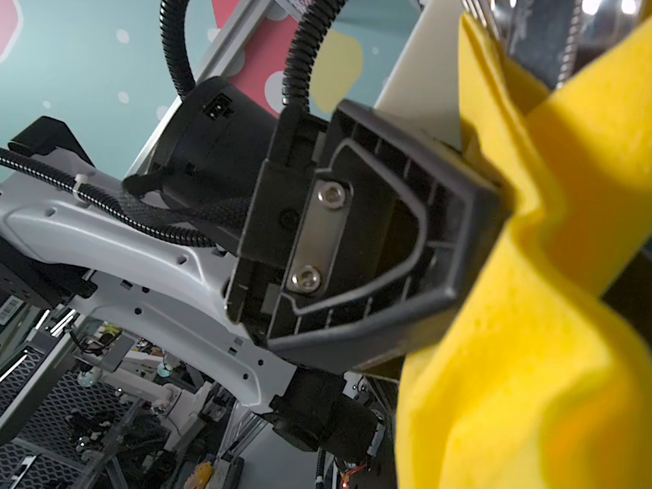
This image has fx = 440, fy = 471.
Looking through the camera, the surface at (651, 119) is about 52 mm away.
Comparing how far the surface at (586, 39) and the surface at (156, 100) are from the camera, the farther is the surface at (156, 100).
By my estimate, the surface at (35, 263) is 375 mm from the camera.
